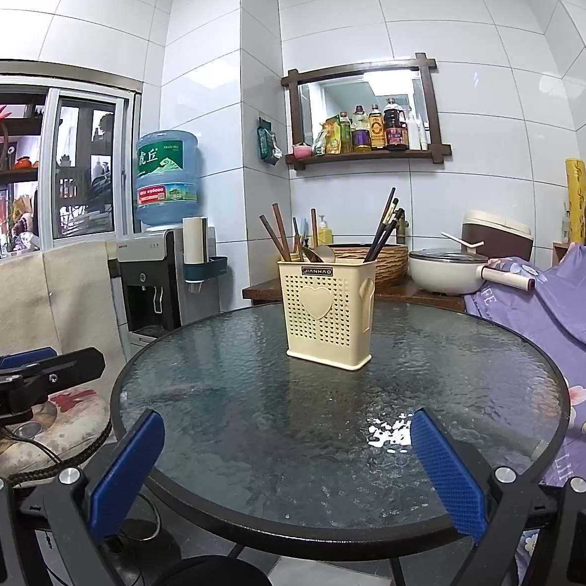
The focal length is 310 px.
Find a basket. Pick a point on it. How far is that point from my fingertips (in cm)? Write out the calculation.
Where the fingertips would meet: pixel (288, 406), depth ≈ 12.9 cm
Basket: pixel (329, 300), depth ≈ 43.4 cm
Ahead = object depth − fingertip depth = 43.4 − 12.9 = 30.5 cm
Right of the fingertips ≈ 6.0 cm
Down from the fingertips ≈ -6.7 cm
Distance = √(ahead² + right² + down²) = √(30.5² + 6.0² + (-6.7)²) = 31.8 cm
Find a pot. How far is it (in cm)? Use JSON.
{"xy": [448, 270], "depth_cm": 82.9}
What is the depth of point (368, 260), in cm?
42.3
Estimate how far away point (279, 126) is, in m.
1.280
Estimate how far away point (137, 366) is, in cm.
49.4
